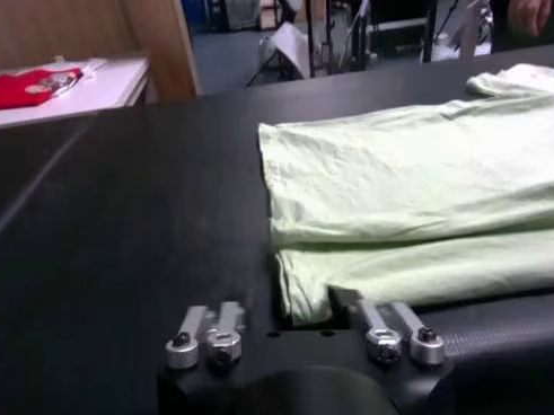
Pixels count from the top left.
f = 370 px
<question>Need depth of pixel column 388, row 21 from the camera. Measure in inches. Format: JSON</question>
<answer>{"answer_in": 146.2}</answer>
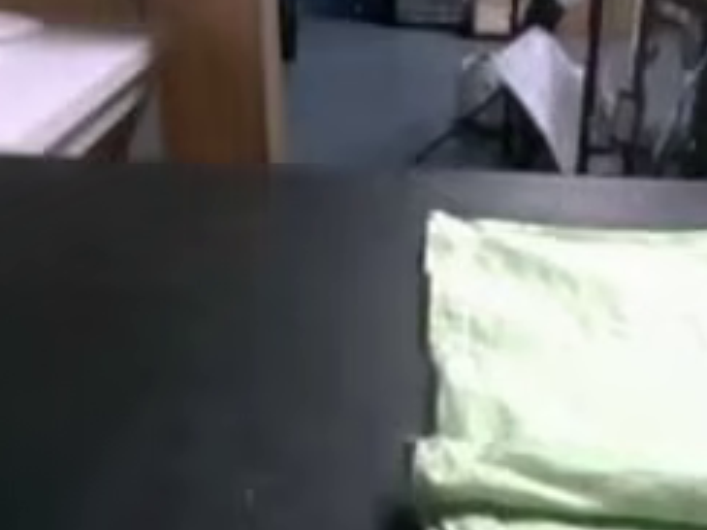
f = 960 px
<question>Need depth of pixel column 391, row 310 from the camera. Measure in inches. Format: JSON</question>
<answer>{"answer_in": 16.7}</answer>
